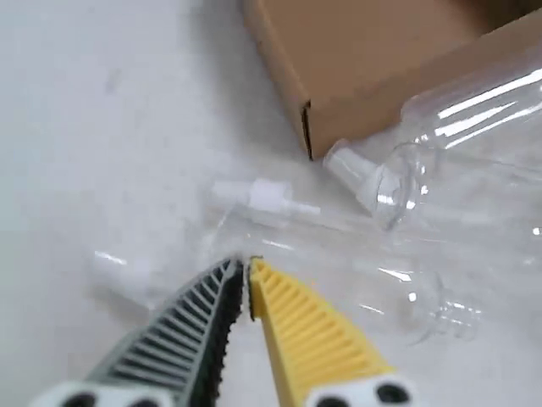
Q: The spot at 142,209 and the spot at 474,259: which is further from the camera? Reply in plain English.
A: The spot at 142,209, it's more distant.
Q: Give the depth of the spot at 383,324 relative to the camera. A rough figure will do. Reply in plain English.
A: Estimated at 19 cm.
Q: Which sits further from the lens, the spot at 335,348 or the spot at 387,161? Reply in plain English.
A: It's the spot at 387,161.
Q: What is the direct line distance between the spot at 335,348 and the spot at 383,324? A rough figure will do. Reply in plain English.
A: 11 cm
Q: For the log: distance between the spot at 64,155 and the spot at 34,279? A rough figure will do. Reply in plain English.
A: Around 8 cm.
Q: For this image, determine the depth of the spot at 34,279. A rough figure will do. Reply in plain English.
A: Looks like 23 cm.
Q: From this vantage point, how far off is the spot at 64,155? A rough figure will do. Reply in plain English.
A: Its depth is about 26 cm.
